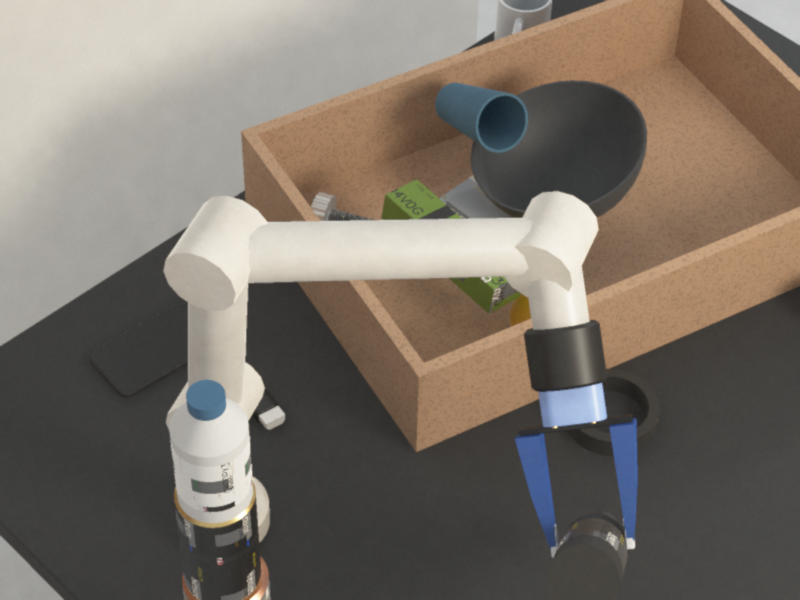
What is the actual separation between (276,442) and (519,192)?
424mm

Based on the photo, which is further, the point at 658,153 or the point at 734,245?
the point at 658,153

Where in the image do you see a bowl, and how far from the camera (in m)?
[567, 149], 2.162 m

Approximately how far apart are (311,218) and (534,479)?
1.523 feet

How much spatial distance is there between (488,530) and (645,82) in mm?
701

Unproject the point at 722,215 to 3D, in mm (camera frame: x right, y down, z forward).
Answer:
(370, -97, 2166)

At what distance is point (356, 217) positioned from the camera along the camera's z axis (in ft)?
6.928

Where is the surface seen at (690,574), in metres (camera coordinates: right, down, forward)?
(0.283, 0.268, 1.840)

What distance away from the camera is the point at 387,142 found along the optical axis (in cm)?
219.2

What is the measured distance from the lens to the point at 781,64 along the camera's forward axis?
2.166 meters

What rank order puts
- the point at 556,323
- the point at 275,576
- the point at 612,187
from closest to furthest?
the point at 556,323, the point at 275,576, the point at 612,187

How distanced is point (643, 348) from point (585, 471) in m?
0.174

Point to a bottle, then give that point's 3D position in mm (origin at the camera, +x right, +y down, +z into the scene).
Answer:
(211,454), at (-144, 118, 1440)

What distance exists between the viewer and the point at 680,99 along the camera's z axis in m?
2.298

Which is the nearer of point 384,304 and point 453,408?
point 453,408

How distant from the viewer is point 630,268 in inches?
82.98

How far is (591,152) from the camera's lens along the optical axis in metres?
2.151

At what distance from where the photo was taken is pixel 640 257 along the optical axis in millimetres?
2119

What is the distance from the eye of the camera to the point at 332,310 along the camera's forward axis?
6.611 feet
